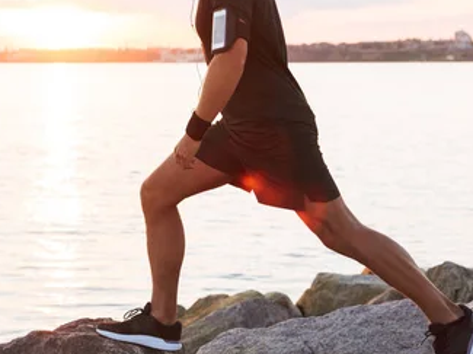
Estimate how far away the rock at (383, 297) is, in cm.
1103.1
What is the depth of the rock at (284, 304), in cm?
1163.3
